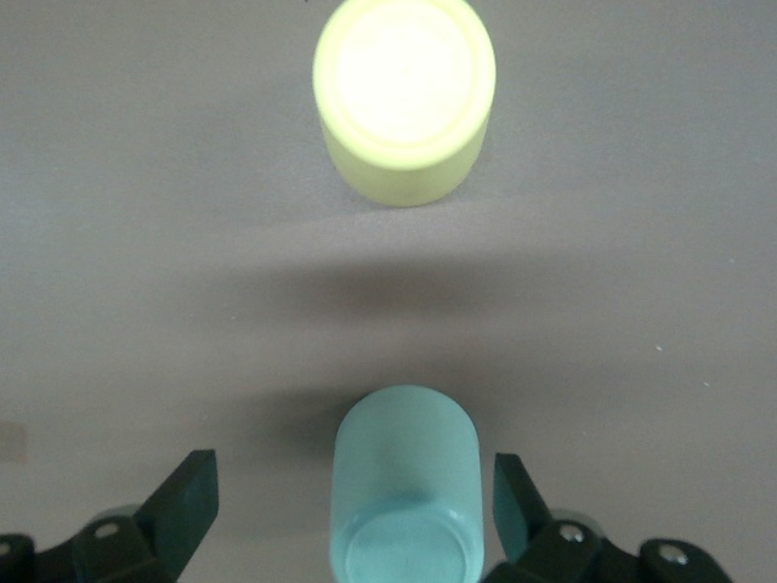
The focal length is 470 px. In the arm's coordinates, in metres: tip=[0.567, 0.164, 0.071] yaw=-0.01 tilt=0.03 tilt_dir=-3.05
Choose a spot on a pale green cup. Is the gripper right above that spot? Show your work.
Pale green cup: at (403, 487)
Where the gripper would land: (373, 396)
Gap right in the image ≈ 0.015 m
Gap up in the image ≈ -0.009 m
Image right, in the arm's axes = (cos(yaw), sin(yaw)) = (cos(-0.01), sin(-0.01)) = (1.000, -0.010)
Image up, in the arm's axes = (-sin(yaw), cos(yaw)) = (0.010, 1.000)
Move = gap right × image right + gap up × image up = 0.015 × (1.000, -0.010) + (-0.009) × (0.010, 1.000) = (0.015, -0.009) m
Goal = tip + move = (0.567, 0.164) + (0.015, -0.009) = (0.582, 0.155) m
Length of the move = √(0.015² + (-0.009)²) = 0.017 m
Lined up (within 0.02 m)? 0.017 < 0.02, so yes
